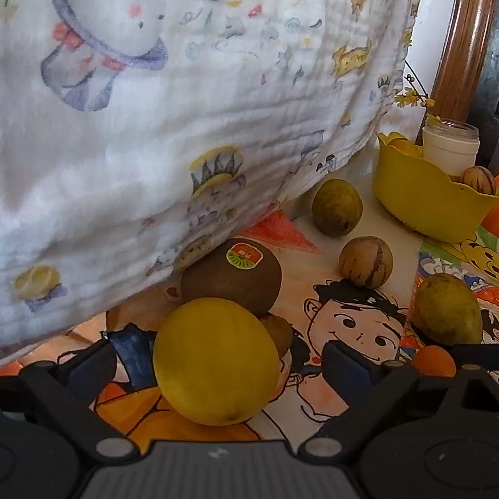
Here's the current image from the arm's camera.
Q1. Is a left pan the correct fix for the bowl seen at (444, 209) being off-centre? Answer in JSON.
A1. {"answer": "no"}

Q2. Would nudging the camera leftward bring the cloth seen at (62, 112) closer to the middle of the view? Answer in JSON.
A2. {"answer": "yes"}

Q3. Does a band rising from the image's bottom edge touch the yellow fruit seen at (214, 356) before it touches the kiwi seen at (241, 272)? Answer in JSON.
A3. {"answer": "yes"}

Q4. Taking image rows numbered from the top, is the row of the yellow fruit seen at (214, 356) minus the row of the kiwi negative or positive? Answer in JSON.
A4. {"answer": "positive"}

